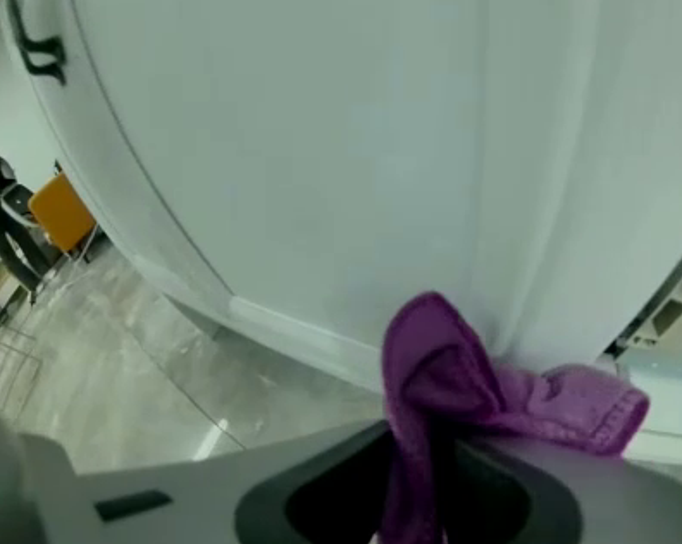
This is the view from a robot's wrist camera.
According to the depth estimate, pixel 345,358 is 17.9 centimetres from the camera.
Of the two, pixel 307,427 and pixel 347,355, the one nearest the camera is pixel 347,355.
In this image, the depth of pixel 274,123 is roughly 7.2 centimetres.
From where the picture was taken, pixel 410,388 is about 9.1 centimetres away.
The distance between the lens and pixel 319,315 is 15.8 centimetres.
